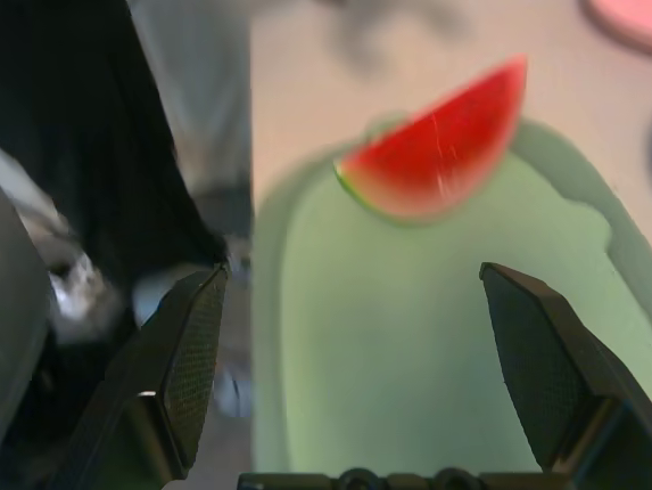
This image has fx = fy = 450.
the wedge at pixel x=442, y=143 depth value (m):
0.25
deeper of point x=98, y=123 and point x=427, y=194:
point x=98, y=123
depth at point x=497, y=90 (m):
0.25
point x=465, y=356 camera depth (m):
0.22
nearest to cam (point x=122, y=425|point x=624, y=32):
point x=122, y=425
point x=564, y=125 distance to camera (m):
0.30
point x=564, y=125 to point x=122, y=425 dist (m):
0.31
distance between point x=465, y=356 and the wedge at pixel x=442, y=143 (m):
0.12
